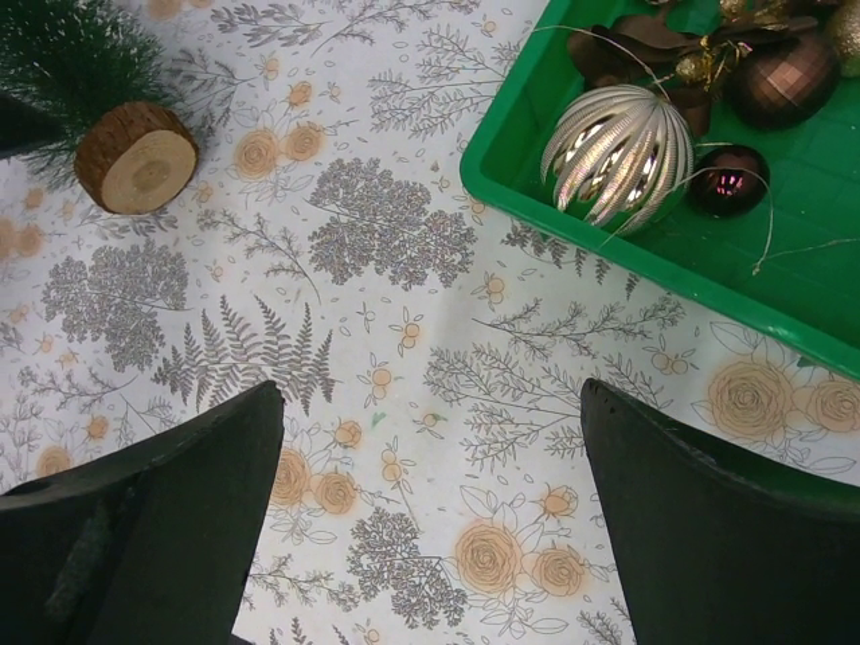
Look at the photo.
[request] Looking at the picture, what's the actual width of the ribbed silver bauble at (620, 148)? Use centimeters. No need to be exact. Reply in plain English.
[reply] Something like 7 cm.
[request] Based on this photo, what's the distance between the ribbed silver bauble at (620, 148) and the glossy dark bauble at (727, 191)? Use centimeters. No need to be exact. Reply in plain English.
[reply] approx 7 cm
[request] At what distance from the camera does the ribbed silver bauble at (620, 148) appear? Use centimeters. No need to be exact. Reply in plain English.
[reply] It's 24 cm away.
